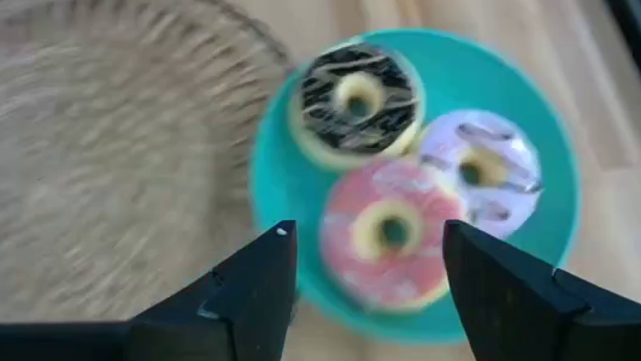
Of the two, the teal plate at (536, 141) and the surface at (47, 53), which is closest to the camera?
The teal plate at (536, 141)
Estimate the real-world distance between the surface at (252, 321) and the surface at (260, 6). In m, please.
0.288 m
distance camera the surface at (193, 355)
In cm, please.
4.8 cm
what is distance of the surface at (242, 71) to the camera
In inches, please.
11.3 in
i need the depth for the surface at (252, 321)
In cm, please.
6.8 cm
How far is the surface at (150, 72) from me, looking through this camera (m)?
0.293 m
